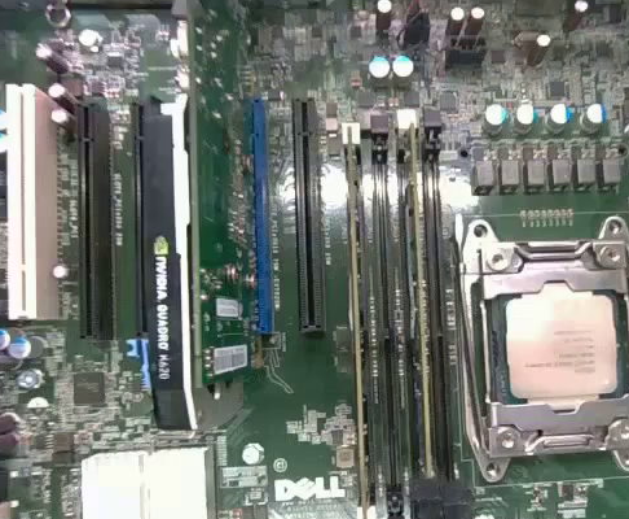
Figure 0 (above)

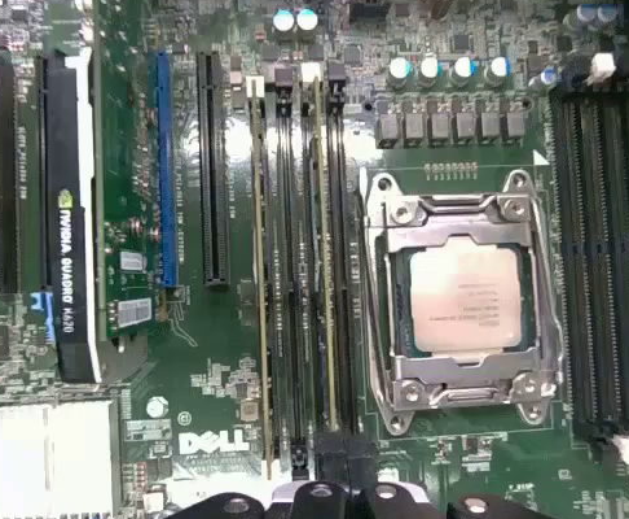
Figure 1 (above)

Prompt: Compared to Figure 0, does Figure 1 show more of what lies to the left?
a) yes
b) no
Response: b) no

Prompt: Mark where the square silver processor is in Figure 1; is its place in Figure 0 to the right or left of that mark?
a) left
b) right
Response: b) right

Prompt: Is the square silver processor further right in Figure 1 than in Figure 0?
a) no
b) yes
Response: a) no

